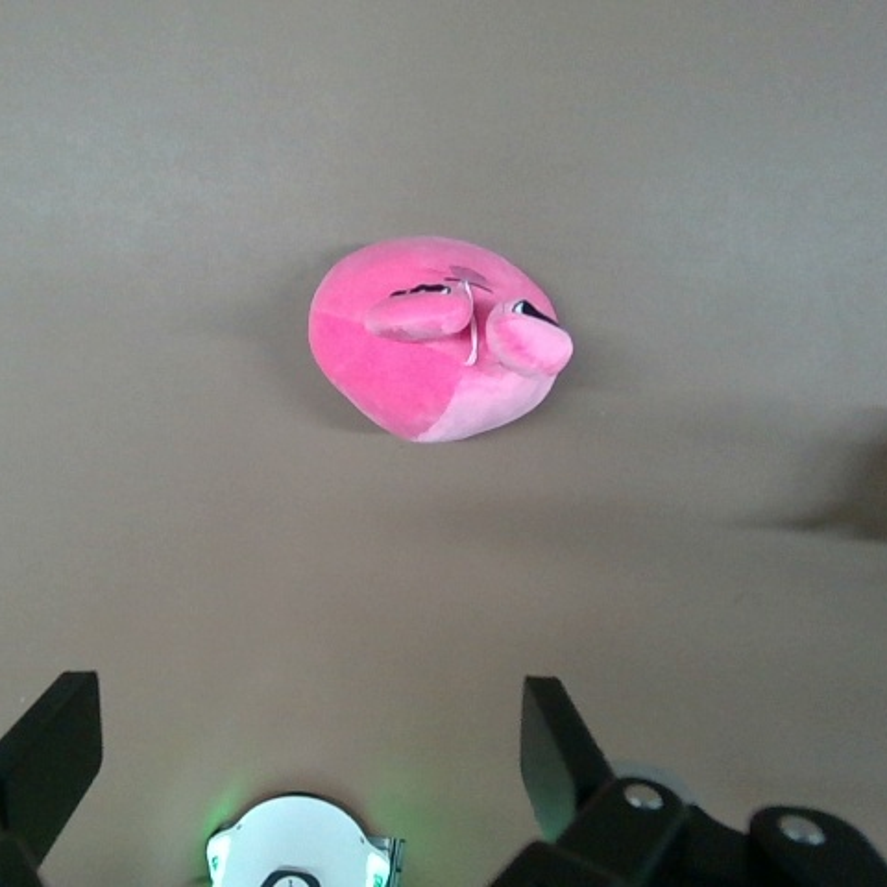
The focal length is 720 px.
1. Hey, is the toy at [435, 333] within 0.2 metres of your fingertips right now?
A) Yes
B) No
B
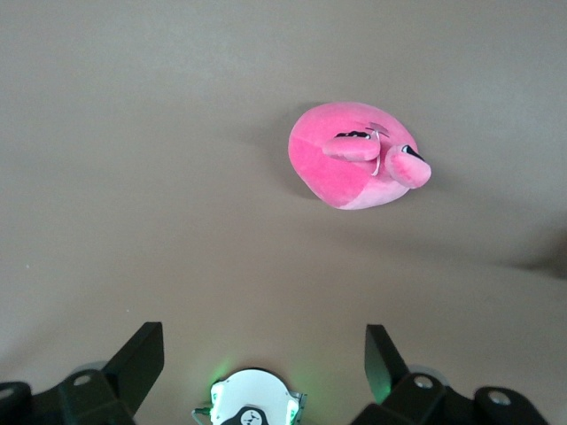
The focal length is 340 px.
2. Hey, is the toy at [355, 155] within 0.18 metres of your fingertips right now?
A) No
B) Yes
A
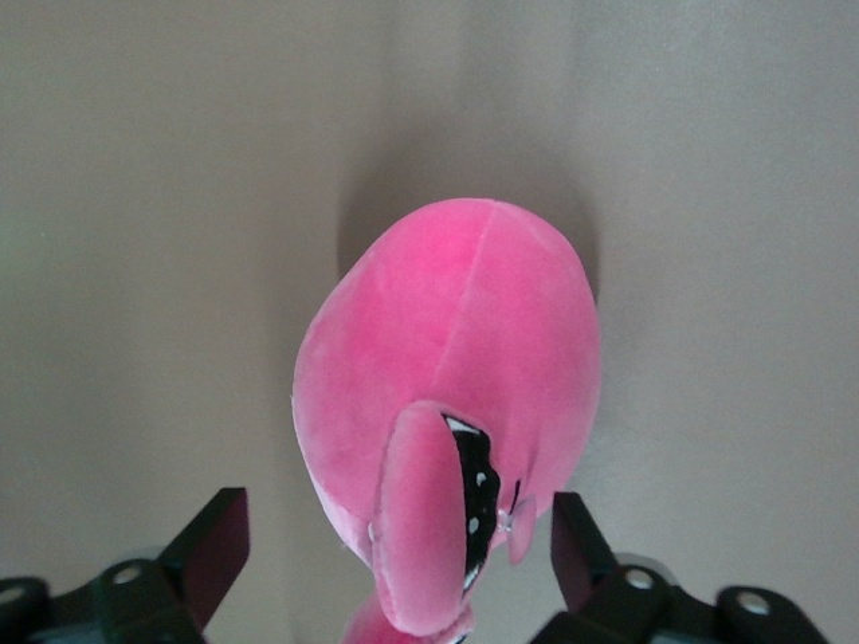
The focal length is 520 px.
3. Hey, is the toy at [446, 389] within 0.019 metres of your fingertips right now?
A) Yes
B) No
B
